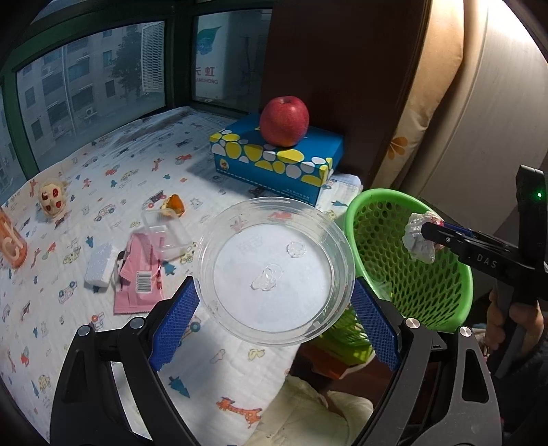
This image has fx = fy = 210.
Tell me the distance between the spot at pixel (207, 389) and the spot at pixel (252, 95). In centimeters, please. Format: JSON -> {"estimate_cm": 118.3}
camera to the spot at pixel (119, 186) distance pls
In centimeters, please. Format: JSON -> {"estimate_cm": 36.7}
Give me the depth of the spot at pixel (318, 251). In centimeters, please. Format: JSON -> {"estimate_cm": 13.7}
